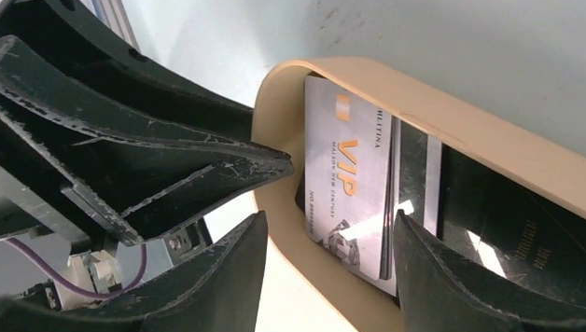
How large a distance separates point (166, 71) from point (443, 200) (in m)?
0.139

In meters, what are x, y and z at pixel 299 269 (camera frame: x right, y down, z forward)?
(0.004, 0.052, 0.204)

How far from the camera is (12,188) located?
0.160m

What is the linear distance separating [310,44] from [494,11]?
103mm

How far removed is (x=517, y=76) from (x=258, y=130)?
11.5 cm

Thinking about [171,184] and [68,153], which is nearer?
[68,153]

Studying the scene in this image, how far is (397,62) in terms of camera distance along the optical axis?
0.574ft

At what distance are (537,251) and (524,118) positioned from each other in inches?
1.84

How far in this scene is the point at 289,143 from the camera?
209mm

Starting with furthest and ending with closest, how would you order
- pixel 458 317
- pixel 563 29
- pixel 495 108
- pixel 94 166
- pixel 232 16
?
1. pixel 232 16
2. pixel 94 166
3. pixel 495 108
4. pixel 563 29
5. pixel 458 317

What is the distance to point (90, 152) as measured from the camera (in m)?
0.171

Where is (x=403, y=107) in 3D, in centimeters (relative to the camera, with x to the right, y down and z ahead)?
(3.5, -1.8, 12.5)

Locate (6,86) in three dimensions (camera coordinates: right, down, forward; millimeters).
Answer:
(-87, -24, 132)

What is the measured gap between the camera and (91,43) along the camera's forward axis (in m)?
0.172

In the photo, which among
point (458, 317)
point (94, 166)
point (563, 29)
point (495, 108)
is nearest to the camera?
point (458, 317)

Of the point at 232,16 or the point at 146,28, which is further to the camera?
the point at 146,28

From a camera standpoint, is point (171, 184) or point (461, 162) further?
point (171, 184)

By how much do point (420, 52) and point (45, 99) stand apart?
0.138m

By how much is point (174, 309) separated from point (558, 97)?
5.12 inches

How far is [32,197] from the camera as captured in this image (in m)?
0.164

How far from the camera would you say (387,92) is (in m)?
0.135

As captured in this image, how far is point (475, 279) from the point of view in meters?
0.081

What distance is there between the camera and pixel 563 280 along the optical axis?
0.116 metres
